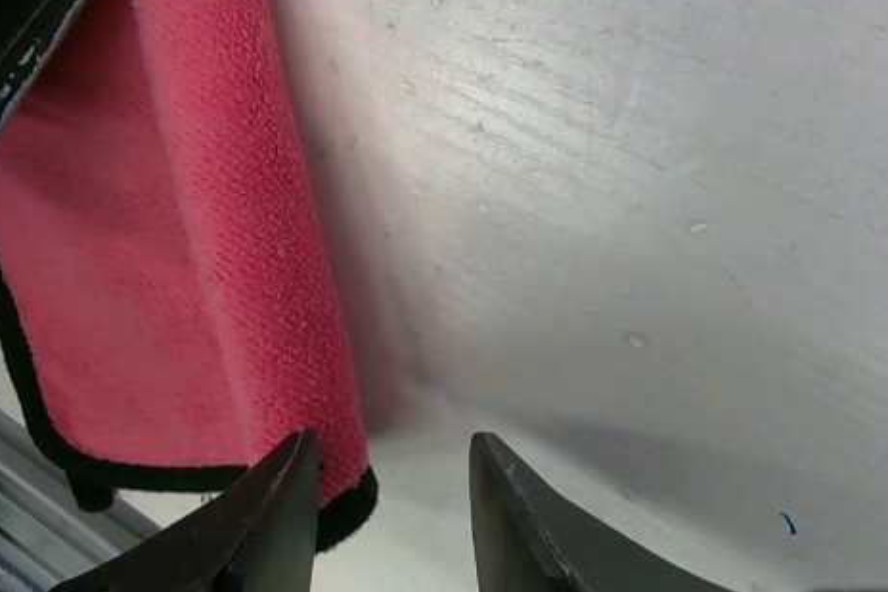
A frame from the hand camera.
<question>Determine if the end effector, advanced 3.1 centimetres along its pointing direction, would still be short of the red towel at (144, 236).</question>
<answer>Yes</answer>
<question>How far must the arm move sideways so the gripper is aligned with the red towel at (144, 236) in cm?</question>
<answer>Left by 6.1 centimetres</answer>
